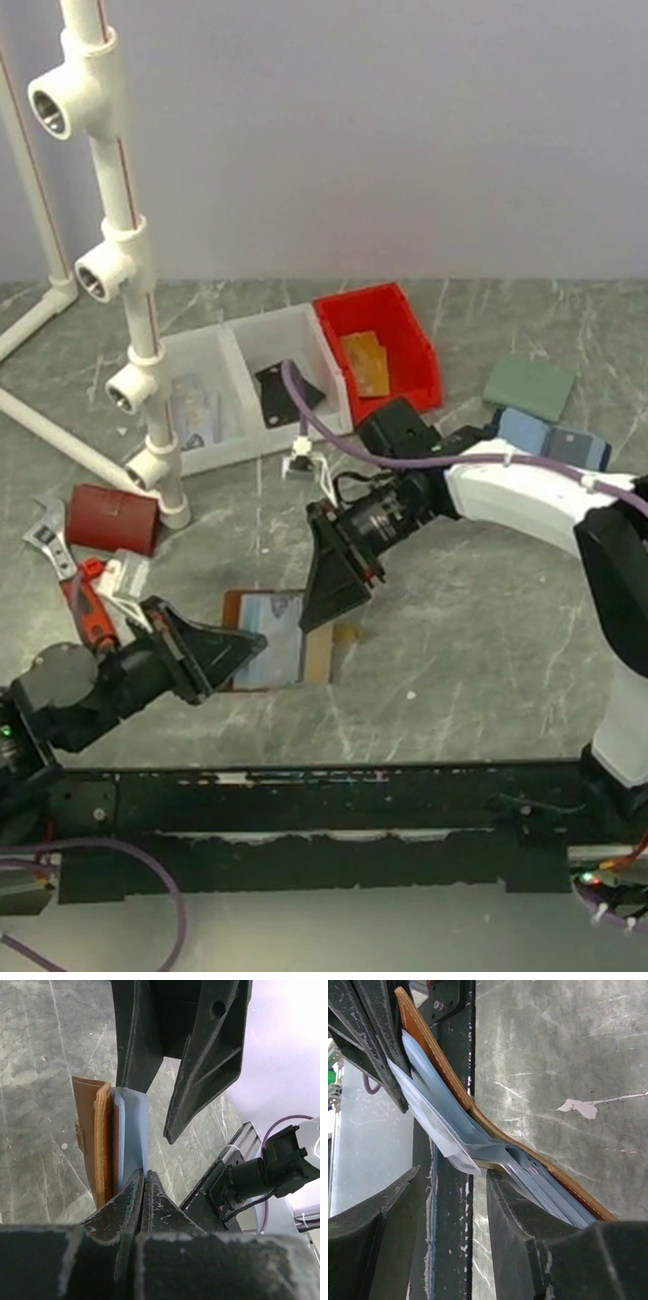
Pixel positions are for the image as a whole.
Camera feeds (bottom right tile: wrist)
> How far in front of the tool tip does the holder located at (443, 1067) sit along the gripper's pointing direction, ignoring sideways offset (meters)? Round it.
That'd be 0.02 m.
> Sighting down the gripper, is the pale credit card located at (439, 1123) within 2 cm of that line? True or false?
false
